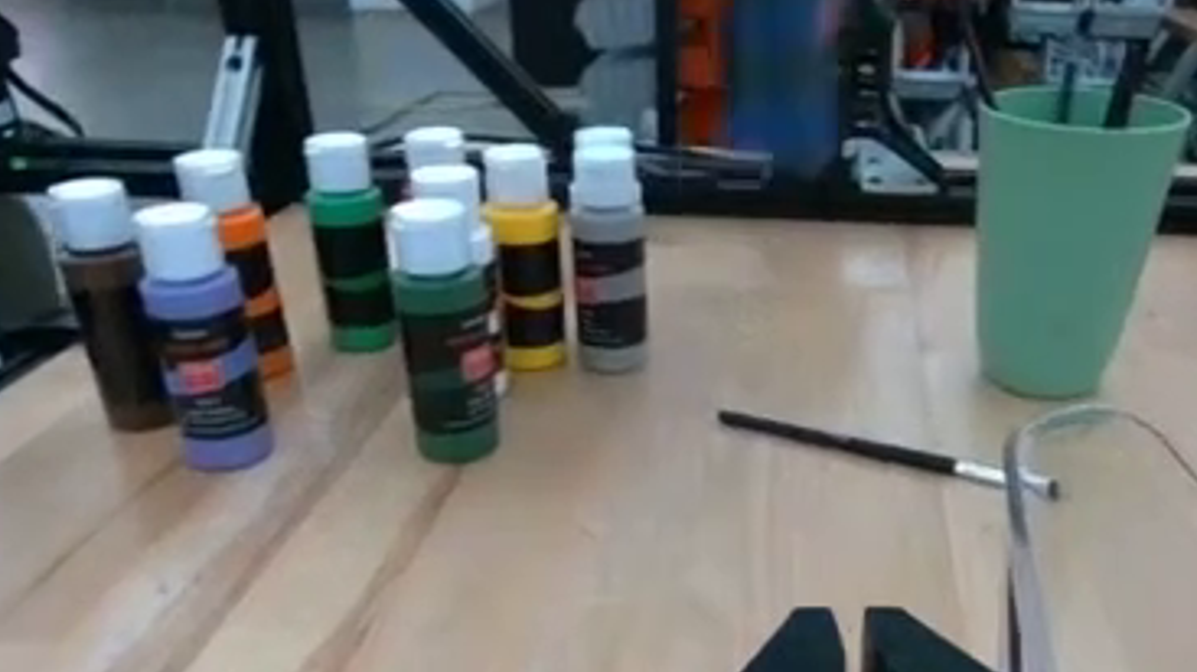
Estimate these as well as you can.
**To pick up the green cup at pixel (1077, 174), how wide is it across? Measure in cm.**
Approx. 6.9 cm.

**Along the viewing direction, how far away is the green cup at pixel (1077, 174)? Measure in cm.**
Approx. 42.5 cm.

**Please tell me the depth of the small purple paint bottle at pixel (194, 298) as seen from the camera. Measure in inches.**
Approx. 15.2 in.

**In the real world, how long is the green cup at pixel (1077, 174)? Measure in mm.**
Approx. 136 mm.

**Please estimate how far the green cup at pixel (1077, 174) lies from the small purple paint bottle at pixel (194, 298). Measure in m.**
Approx. 0.342 m.

